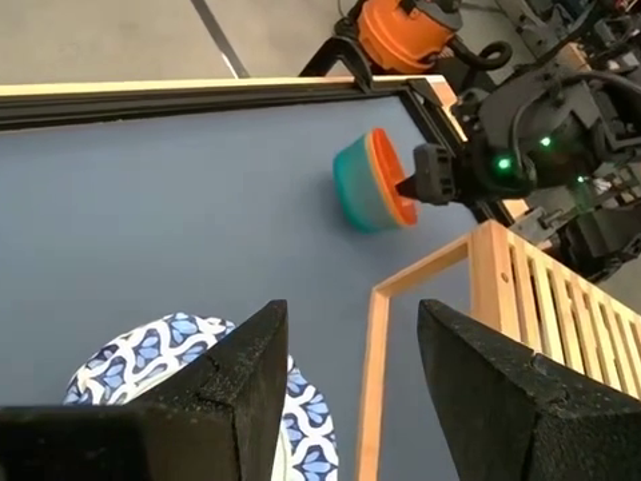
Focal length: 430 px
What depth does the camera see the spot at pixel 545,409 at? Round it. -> 6cm
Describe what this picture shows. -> Seen from between two dark gripper fingers, a blue-grey tabletop holds a blue-and-white patterned plate, a slatted rack and teal and orange bowls, with another robot arm reaching in at the bowls.
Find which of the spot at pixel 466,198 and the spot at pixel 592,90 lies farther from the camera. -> The spot at pixel 466,198
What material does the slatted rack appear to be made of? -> Light-coloured wood
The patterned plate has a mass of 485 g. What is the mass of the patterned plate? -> 485 g
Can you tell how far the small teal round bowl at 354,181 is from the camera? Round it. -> 49cm
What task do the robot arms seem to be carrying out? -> They seem to be handling dishes around a rack on a table.
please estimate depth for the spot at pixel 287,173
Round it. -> 51cm
